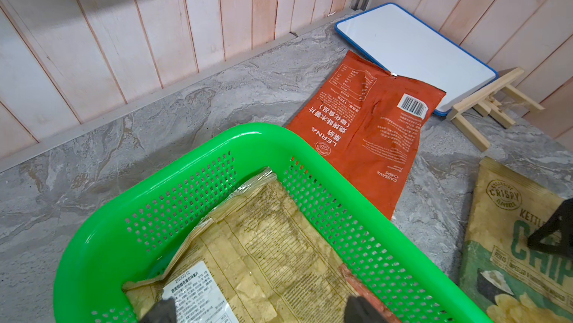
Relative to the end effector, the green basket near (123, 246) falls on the left.
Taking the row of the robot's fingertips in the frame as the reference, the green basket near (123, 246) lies above it.
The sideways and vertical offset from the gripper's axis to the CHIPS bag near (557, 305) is 37.3 cm right and 20.2 cm down.
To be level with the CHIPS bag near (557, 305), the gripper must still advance 14.3 cm.
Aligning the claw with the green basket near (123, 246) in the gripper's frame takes 13.4 cm left and 9.0 cm down.
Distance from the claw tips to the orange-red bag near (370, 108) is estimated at 41.7 cm.
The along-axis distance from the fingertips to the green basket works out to 12.3 cm.
